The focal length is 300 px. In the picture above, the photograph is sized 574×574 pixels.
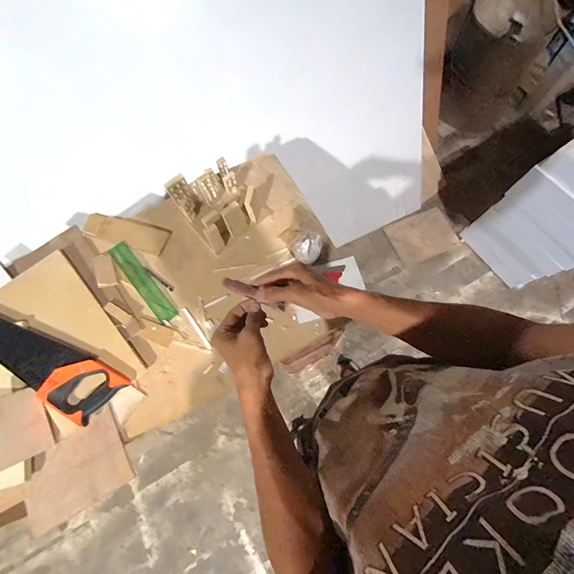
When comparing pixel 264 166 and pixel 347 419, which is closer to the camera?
pixel 347 419

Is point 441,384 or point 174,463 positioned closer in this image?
point 441,384

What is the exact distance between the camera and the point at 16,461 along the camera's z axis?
0.553 meters

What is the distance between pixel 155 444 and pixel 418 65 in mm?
2049

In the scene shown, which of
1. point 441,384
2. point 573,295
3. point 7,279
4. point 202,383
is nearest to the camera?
point 441,384

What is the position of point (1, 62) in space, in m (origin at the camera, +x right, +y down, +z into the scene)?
(-0.993, -0.779, 1.026)

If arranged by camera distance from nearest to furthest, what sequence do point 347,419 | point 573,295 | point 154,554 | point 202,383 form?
point 347,419, point 202,383, point 154,554, point 573,295

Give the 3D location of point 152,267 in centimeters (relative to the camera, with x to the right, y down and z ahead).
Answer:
(-34.1, -4.8, 74.7)

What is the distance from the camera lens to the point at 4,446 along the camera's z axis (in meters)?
0.550

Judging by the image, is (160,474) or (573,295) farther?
(573,295)

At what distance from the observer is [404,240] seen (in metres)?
1.654

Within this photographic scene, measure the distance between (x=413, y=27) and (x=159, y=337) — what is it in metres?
1.497

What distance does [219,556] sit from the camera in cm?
118.6

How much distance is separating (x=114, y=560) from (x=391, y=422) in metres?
1.502

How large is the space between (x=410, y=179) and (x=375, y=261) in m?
0.504

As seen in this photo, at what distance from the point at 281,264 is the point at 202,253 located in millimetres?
210

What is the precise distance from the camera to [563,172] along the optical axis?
1.030 m

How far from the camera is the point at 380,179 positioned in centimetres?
150.8

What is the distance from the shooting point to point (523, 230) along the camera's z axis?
126.1cm

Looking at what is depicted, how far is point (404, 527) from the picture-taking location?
207 millimetres

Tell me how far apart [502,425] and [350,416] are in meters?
0.191

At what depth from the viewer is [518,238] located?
1.312 m

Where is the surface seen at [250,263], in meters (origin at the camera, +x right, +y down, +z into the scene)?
(-0.092, -0.059, 0.755)
